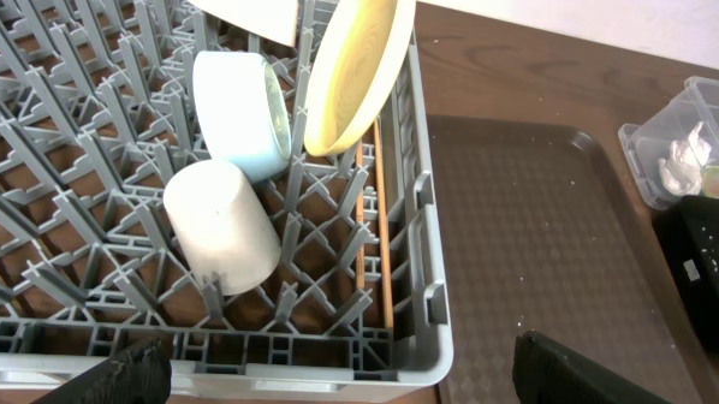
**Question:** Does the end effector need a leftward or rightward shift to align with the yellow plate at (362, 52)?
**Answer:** Right.

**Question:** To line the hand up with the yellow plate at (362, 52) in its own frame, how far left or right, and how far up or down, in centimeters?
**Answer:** 2.3 cm to the right and 5.0 cm up.

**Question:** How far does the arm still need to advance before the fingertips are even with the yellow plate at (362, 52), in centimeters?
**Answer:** 32.3 cm.

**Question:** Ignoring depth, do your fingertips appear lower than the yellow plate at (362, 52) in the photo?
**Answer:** Yes.

